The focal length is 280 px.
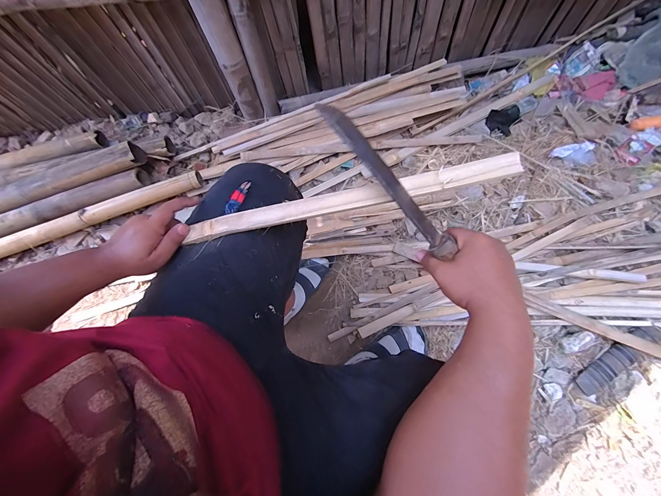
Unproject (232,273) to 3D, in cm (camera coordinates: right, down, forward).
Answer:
(-14.5, 3.7, 41.5)

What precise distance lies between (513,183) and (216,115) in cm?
97.2

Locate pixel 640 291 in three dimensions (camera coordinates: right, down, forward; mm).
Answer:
(783, 111, 707)

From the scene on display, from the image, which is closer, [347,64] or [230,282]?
[230,282]

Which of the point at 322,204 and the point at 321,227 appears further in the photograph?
the point at 321,227

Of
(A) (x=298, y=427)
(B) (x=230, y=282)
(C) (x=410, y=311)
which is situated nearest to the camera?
(A) (x=298, y=427)

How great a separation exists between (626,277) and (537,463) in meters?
0.495

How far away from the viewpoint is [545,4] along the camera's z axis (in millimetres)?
883

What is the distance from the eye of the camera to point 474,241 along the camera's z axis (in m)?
0.326

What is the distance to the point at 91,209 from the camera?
0.823 metres

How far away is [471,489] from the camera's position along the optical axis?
0.690 feet

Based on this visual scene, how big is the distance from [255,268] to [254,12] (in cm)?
66.0

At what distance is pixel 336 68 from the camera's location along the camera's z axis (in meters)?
0.889

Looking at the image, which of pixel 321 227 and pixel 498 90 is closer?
pixel 321 227

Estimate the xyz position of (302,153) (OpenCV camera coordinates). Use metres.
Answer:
(-0.085, -0.290, 0.857)

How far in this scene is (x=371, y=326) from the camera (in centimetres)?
71.3

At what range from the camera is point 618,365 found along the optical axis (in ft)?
2.149

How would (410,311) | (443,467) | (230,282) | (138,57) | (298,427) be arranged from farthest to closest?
(138,57) → (410,311) → (230,282) → (298,427) → (443,467)

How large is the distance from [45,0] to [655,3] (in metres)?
1.756

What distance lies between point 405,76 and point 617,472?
115.1 cm

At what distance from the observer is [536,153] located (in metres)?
0.878

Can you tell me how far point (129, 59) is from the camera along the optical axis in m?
0.808

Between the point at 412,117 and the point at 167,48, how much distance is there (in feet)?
2.376
